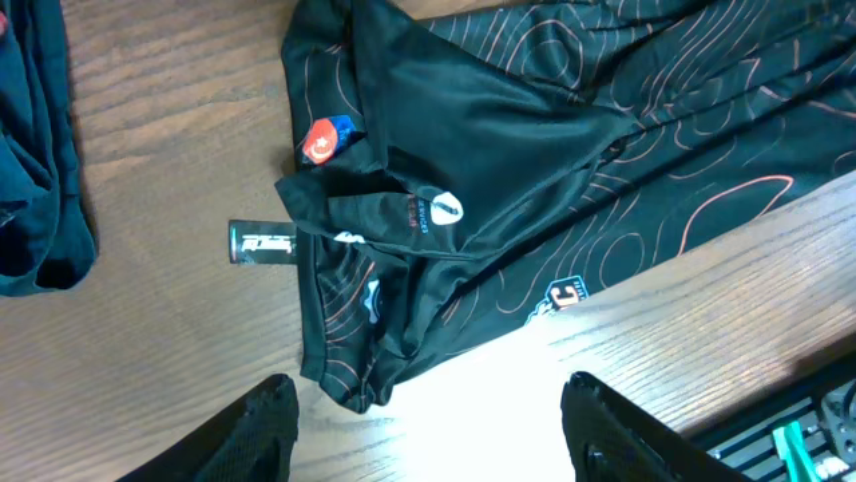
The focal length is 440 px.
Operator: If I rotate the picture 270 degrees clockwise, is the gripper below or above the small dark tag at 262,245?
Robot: above
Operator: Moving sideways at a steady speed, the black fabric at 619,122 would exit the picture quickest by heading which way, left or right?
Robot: right
